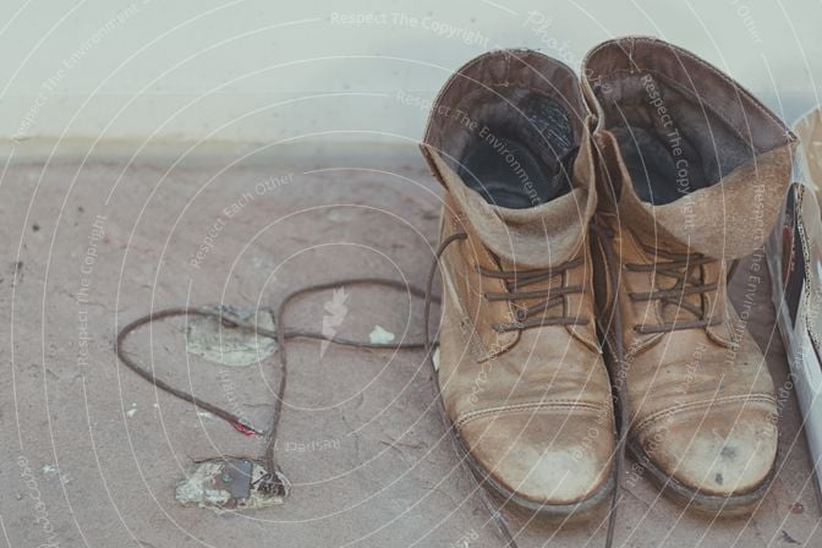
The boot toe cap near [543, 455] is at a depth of 38.5 in.
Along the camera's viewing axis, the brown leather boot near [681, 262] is 40.2 in out.
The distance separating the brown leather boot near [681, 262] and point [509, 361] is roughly 4.9 in.
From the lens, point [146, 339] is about 44.1 in away.
